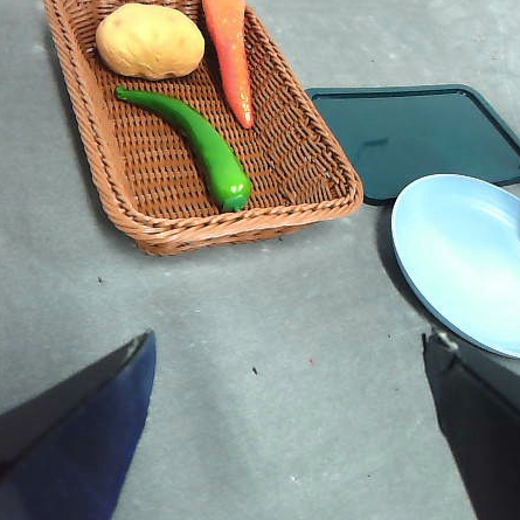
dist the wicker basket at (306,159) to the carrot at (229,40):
14.1 cm.
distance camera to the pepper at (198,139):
42.7 cm.
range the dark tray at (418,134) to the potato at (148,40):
30.2 cm.
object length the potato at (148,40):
9.0 cm.
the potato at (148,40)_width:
6.1 cm.
